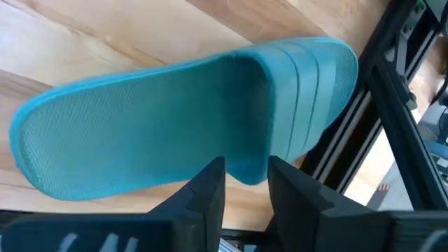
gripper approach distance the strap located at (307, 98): 2 inches.
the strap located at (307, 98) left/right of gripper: Right.
